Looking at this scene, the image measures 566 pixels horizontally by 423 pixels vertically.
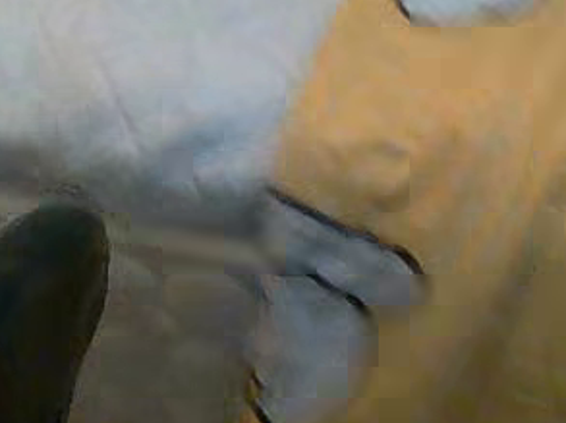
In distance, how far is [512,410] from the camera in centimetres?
49.8

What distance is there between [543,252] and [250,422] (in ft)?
0.73

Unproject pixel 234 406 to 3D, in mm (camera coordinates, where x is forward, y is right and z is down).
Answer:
(579, -35, 142)

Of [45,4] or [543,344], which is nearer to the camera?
[543,344]

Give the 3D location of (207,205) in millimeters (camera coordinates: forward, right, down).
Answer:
(498, -48, -4)

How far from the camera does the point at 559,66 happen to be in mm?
506

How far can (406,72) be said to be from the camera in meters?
0.50

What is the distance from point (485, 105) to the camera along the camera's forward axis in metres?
0.48

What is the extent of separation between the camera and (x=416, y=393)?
19.15 inches

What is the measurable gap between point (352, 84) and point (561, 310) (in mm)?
188

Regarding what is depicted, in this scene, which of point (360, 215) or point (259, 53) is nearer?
point (360, 215)

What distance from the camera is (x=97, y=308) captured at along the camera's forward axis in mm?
101

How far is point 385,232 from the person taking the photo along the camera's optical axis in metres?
0.47

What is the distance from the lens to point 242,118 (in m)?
0.50

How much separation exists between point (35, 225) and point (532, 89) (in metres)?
0.44

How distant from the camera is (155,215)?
510mm

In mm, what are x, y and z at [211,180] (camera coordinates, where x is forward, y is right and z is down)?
(496, -45, -20)

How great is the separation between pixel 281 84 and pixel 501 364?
225 mm

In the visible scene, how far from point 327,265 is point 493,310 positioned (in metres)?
0.10

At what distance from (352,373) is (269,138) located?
15.5cm
